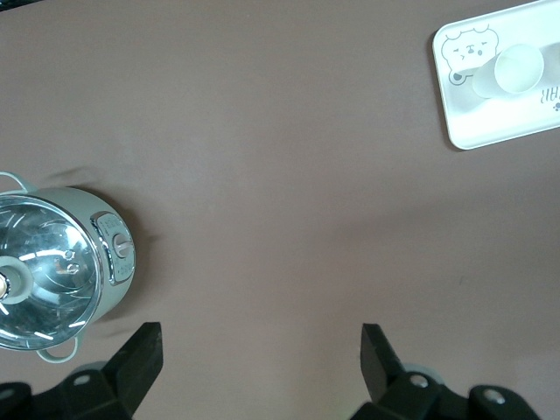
camera-to-point at x=166, y=202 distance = 24.8 inches
depth at the point at x=324, y=164 = 24.5 inches
tray position in the image = x=490, y=127
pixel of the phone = not in this picture
